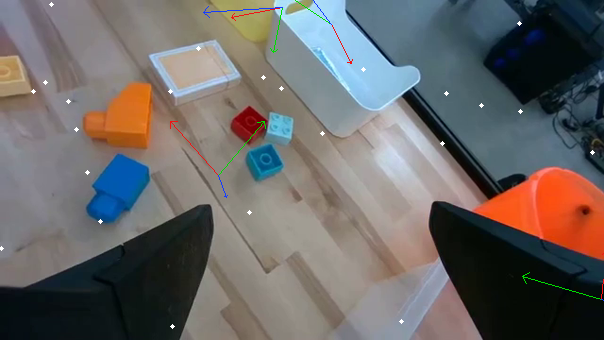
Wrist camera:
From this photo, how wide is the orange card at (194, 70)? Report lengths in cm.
9.4 centimeters
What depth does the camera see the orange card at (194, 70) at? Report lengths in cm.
37.4 centimeters
